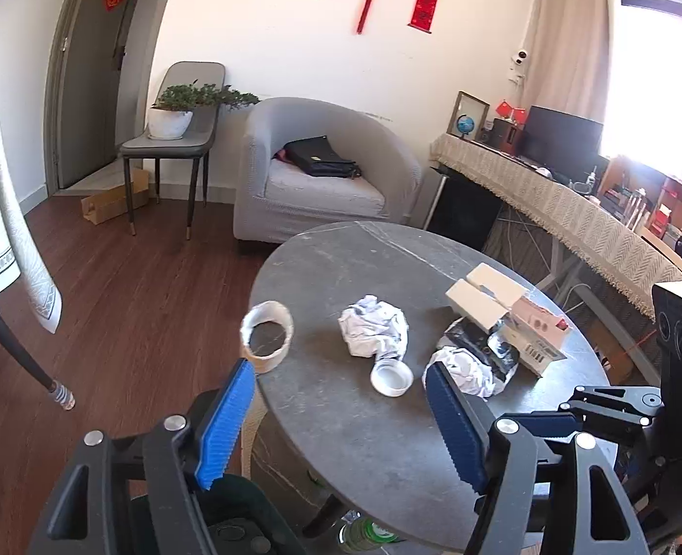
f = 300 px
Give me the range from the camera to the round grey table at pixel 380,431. 18.0 centimeters
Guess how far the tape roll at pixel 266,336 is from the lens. 22.7 centimeters
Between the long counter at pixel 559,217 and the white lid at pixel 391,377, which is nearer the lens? the white lid
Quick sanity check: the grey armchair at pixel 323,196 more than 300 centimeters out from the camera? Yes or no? no
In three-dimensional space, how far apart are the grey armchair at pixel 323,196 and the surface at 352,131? 52.2 centimeters
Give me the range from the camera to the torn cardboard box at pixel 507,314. 25.6 centimeters
